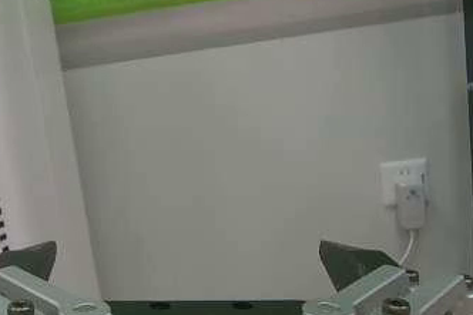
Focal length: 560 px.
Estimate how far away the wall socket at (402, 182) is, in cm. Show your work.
Actual span ≈ 8.0 cm
Edge pixels: (380, 184), (426, 180)
Apparent span = √((426 - 380)² + (184 - 180)²) = 46 px
Distance from the camera = focal length · actual span / apparent span = 560 · 8.0 / 46 = 97.4 cm
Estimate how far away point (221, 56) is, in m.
1.009
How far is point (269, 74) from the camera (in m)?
1.011
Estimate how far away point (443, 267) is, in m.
1.061
